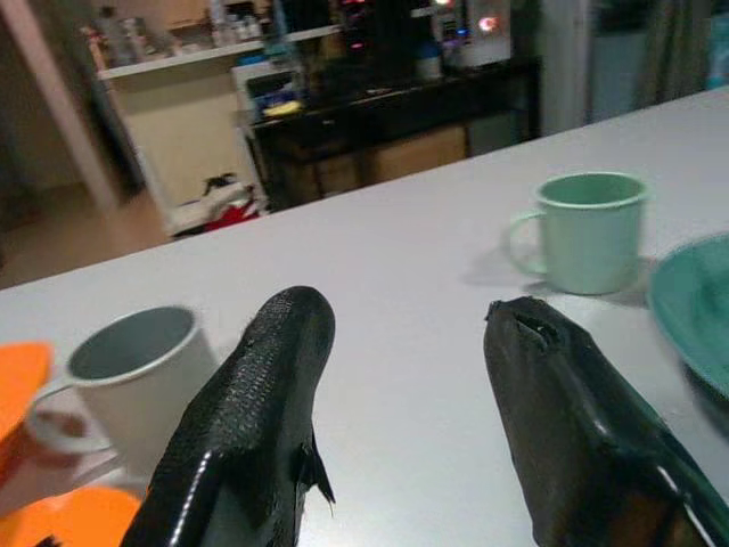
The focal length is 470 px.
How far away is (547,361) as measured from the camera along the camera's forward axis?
0.232 feet

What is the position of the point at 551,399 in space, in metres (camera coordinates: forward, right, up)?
(0.069, 0.027, -0.018)

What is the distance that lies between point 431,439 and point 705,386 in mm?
161

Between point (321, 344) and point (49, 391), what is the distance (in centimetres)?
25.5

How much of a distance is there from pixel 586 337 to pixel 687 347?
23.5 cm

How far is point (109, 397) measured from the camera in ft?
0.800

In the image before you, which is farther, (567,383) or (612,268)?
(612,268)

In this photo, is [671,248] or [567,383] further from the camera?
[671,248]

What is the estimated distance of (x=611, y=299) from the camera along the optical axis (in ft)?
1.174

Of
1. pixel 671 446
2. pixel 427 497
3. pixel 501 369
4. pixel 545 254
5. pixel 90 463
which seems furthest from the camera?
pixel 545 254

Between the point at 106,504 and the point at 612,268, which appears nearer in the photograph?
the point at 106,504

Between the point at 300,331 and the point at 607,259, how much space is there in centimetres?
33.4

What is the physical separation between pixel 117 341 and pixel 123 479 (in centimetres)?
8.4

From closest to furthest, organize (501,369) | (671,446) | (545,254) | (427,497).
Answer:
1. (671,446)
2. (501,369)
3. (427,497)
4. (545,254)

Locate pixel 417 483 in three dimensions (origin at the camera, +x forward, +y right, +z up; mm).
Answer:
(245, 25, -109)

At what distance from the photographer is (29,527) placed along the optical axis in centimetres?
24.6

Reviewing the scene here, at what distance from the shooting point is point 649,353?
0.300 metres

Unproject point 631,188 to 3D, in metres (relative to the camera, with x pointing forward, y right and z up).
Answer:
(0.364, 0.205, 0.069)

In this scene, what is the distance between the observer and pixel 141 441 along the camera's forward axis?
0.261 m

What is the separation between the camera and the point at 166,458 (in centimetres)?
6.1

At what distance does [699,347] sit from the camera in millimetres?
269

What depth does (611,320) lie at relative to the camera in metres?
0.335

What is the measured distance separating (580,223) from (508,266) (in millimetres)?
96
